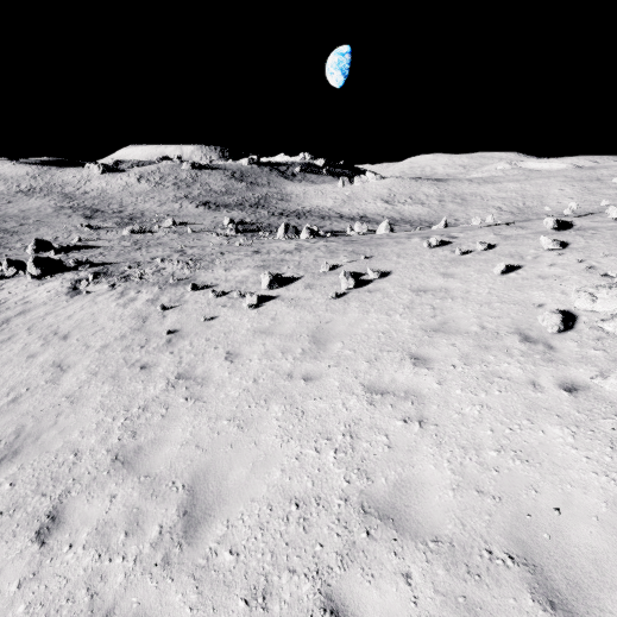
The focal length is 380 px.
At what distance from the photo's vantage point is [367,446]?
5290 mm

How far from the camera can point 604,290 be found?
663cm

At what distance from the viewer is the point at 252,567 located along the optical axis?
4.18 metres

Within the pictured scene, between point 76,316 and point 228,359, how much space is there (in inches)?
319

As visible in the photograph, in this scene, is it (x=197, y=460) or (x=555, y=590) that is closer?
(x=555, y=590)

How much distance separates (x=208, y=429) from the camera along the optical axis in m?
6.44

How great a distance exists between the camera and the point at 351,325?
344 inches

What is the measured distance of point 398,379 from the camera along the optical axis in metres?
6.38

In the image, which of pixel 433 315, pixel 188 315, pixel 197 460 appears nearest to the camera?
pixel 197 460

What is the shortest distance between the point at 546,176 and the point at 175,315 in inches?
3312

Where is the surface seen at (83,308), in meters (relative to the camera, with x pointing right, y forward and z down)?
(-8.15, 14.51, 0.01)

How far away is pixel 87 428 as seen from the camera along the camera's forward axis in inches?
284

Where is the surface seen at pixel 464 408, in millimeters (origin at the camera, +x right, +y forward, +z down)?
(2301, 5429, 1472)

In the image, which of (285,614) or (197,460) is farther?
(197,460)

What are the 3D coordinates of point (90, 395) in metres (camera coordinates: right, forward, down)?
(-4.52, 8.28, 1.82)

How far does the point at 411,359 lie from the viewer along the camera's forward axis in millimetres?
6856

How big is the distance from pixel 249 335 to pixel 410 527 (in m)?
6.20

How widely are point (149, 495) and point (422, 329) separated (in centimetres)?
557

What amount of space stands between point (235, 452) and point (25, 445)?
4136 millimetres

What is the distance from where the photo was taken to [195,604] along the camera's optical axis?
398 centimetres

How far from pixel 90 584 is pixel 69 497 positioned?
1.68 meters

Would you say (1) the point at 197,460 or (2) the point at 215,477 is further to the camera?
(1) the point at 197,460

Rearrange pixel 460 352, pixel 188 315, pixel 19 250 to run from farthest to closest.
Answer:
pixel 19 250
pixel 188 315
pixel 460 352
